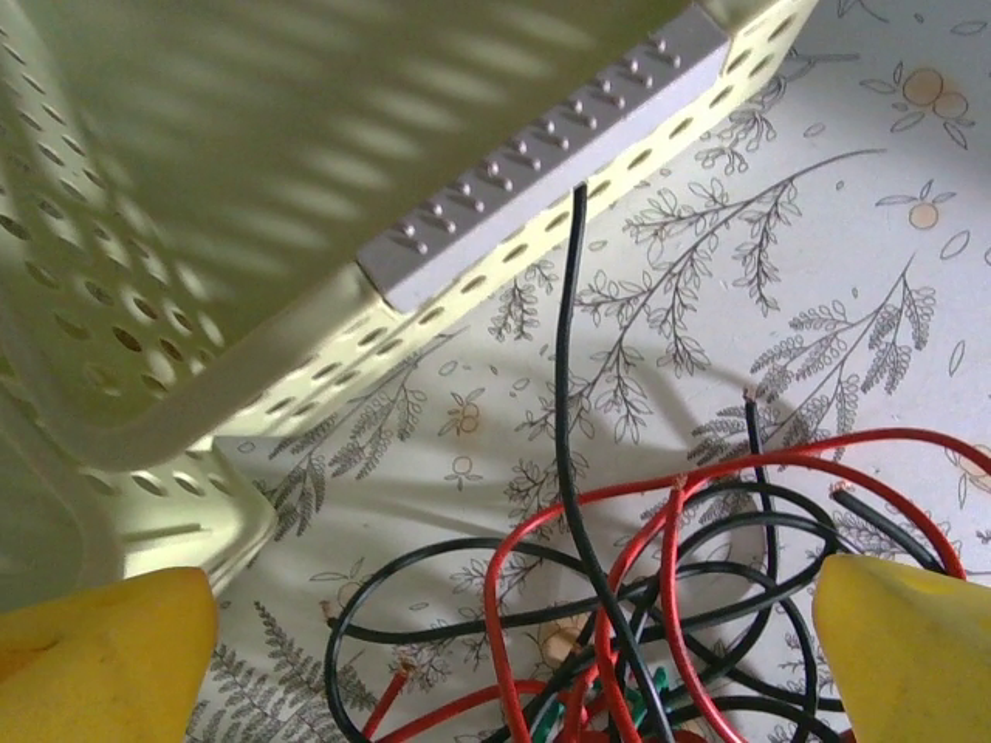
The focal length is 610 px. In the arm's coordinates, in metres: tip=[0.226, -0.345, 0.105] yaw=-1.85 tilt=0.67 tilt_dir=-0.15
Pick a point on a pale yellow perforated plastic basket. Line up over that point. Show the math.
Pale yellow perforated plastic basket: at (264, 194)
Where the gripper would land: (540, 549)
Gap right in the picture ~ -0.090 m
Gap up in the picture ~ 0.116 m
Picture right, in the arm's axes = (cos(yaw), sin(yaw)) = (cos(-1.85), sin(-1.85)) = (-0.276, -0.961)
Picture up, in the arm's axes = (-sin(yaw), cos(yaw)) = (0.961, -0.276)
Move = gap right * picture right + gap up * picture up = -0.090 * (-0.276, -0.961) + 0.116 * (0.961, -0.276) = (0.136, 0.054) m
Goal = tip + move = (0.226, -0.345) + (0.136, 0.054) = (0.362, -0.291) m
Length of the move = sqrt(0.136**2 + 0.054**2) = 0.146 m
Lined up before moving (within 0.02 m)? 0.146 >= 0.02, so no
